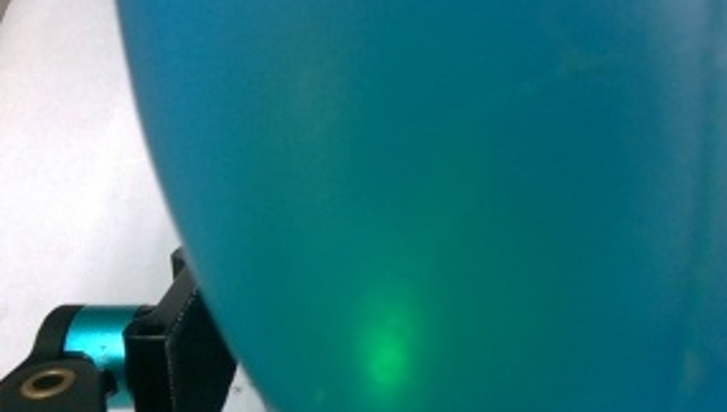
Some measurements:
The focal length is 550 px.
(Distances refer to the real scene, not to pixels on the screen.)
* **line length pixel (13, 136) to pixel (135, 204):** 65 mm
* **distant one of pixel (34, 151), pixel (24, 29):** pixel (24, 29)
* **estimated depth of pixel (87, 186):** 208 mm
